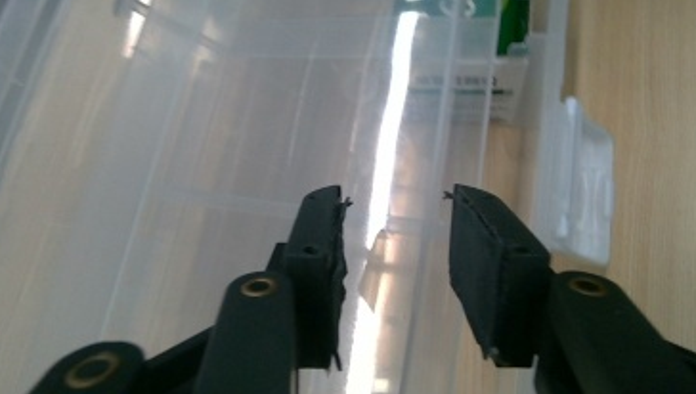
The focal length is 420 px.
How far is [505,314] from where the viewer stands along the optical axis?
0.249 ft

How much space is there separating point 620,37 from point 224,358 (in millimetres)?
322

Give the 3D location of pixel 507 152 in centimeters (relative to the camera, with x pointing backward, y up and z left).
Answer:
(-27.6, 3.0, -10.7)

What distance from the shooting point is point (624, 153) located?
0.26 metres

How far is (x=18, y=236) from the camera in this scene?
0.38m

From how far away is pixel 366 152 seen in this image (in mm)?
295

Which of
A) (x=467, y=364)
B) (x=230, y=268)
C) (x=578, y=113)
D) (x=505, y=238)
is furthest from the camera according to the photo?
(x=230, y=268)

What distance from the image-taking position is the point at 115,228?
1.153ft

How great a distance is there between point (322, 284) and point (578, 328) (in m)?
0.04

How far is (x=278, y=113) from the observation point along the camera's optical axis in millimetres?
326

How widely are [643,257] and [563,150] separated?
11.7 centimetres

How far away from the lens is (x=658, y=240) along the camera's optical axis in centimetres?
23.8

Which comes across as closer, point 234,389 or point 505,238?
point 234,389

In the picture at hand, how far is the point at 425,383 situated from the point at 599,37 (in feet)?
0.84

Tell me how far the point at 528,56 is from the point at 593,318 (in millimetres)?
185

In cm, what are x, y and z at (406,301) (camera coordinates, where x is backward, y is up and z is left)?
(-26.7, -6.7, -3.8)

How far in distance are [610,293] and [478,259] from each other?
2.5 centimetres

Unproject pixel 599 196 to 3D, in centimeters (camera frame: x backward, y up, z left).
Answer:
(-20.3, 0.1, -12.5)

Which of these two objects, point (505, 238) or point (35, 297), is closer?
point (505, 238)

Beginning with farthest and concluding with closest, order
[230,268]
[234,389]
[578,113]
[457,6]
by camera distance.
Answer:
[230,268], [457,6], [578,113], [234,389]

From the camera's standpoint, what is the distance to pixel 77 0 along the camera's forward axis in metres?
0.45

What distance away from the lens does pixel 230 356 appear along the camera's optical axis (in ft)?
0.18
